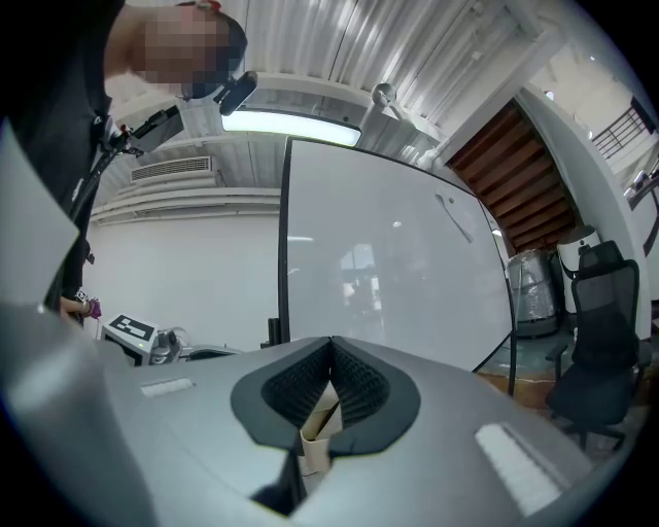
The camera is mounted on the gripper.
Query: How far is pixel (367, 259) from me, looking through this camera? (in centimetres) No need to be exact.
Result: Somewhere near 39 cm.
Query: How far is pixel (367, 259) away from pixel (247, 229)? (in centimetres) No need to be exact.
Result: I'd say 209 cm.
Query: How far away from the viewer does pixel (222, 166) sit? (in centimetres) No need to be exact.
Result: It's about 158 cm away.
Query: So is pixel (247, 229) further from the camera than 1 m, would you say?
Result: yes
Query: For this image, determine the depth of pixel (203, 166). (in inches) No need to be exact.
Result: Roughly 51 in from the viewpoint.
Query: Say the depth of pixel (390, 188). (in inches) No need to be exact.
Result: It's 20 in away.
